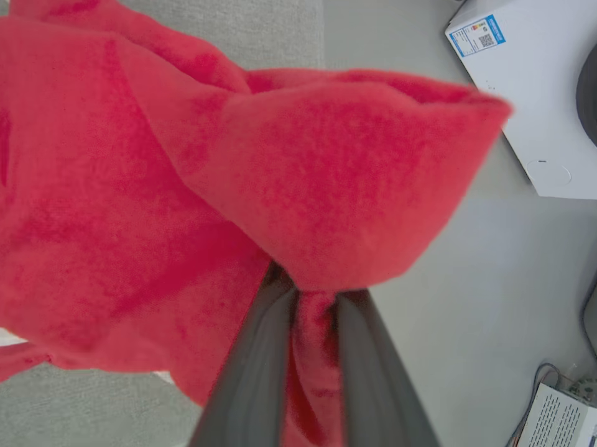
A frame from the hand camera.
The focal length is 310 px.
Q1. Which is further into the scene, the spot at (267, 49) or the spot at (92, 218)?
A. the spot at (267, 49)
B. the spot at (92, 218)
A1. A.

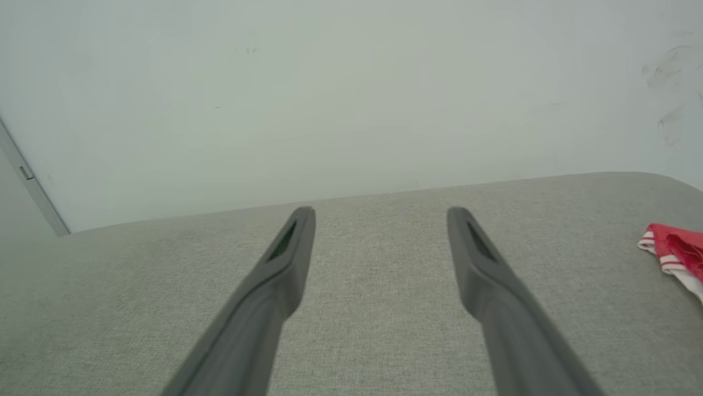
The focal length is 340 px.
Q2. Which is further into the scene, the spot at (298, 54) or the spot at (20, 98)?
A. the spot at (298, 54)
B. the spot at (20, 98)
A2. B.

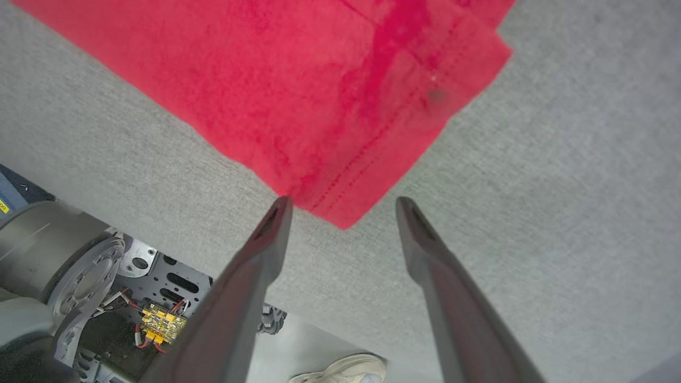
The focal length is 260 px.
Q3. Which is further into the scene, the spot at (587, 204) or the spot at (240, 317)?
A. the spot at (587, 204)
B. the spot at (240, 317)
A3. A.

